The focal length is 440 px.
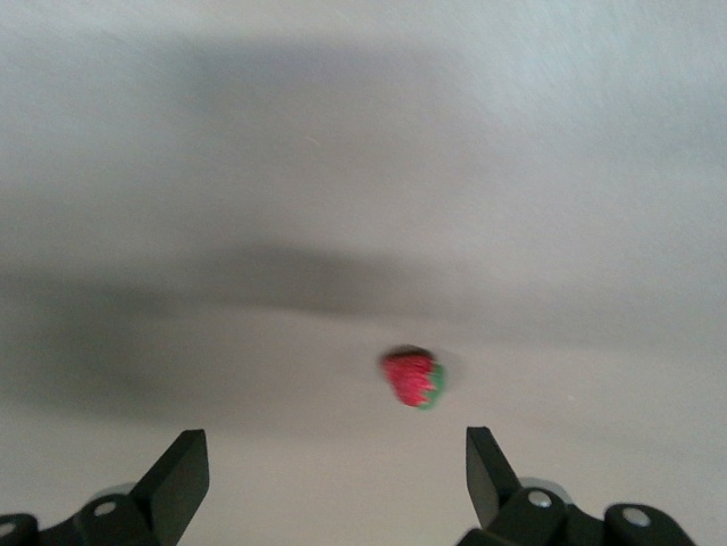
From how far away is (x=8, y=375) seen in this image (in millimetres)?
305

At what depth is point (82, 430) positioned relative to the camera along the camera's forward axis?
32.4cm

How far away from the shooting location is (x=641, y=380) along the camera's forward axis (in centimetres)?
26.1

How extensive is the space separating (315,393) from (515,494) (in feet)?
0.634

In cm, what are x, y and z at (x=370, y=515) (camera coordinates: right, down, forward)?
(0.3, 18.5, 33.5)

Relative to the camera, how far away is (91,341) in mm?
285

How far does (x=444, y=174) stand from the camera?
0.219 metres

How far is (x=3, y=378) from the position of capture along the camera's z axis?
30.7 centimetres

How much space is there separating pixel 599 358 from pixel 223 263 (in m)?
0.226

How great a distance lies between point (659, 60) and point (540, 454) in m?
0.237

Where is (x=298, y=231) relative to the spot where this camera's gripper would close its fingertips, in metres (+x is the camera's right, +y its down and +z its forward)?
(-0.026, -0.083, 0.075)

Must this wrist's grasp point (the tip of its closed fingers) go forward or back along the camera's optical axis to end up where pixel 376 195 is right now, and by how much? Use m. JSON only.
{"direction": "forward", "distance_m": 0.062}

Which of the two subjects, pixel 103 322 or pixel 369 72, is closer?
pixel 369 72

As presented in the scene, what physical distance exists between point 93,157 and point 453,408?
10.04 inches

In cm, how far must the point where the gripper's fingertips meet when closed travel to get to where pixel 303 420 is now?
14.4

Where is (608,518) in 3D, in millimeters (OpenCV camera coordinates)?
(53, 54, 96)

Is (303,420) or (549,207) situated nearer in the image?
(549,207)

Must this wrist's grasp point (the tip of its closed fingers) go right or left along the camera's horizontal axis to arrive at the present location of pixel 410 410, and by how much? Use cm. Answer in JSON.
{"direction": "right", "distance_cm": 4.0}

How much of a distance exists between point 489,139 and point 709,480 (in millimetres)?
275

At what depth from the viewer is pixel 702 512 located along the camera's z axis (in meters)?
0.303

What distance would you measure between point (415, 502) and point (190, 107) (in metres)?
0.300

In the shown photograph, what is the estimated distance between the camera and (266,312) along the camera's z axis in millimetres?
264

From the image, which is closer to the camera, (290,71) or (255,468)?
(290,71)

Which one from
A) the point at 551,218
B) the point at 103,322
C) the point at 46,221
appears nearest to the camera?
the point at 551,218

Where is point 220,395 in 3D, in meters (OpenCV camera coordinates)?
(-0.098, 0.081, 0.296)

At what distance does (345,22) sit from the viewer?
193 millimetres

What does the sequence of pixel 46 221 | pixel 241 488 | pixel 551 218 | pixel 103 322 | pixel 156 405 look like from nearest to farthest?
pixel 551 218
pixel 46 221
pixel 103 322
pixel 156 405
pixel 241 488
